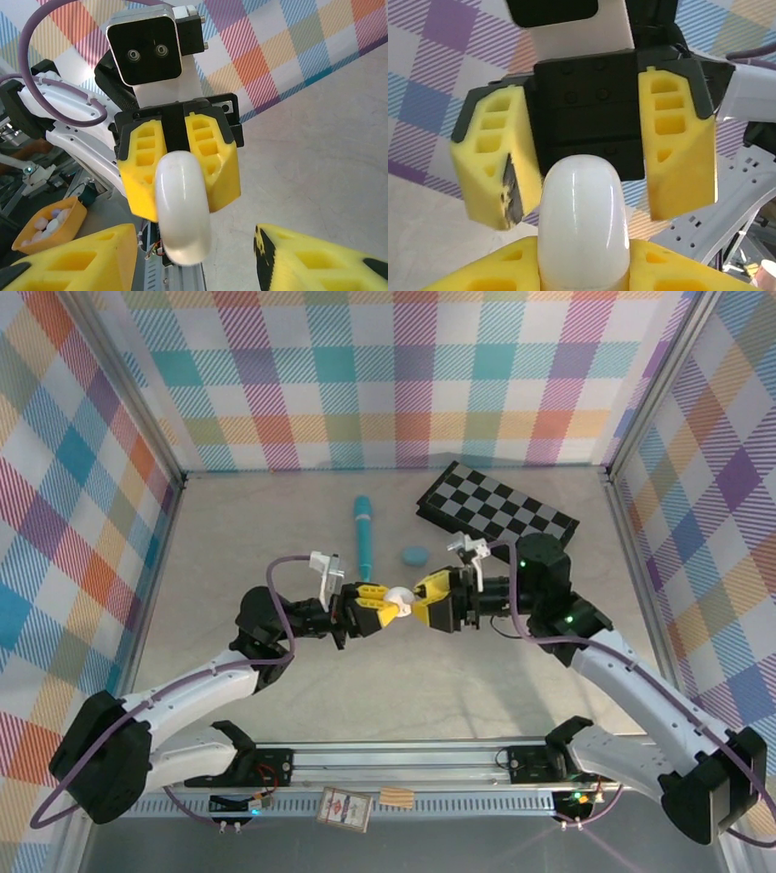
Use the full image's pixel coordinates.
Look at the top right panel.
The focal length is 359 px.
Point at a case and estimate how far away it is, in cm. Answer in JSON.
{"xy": [580, 208], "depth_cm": 7.3}
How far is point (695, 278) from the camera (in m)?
0.07
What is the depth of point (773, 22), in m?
0.70
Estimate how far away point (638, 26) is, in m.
0.24
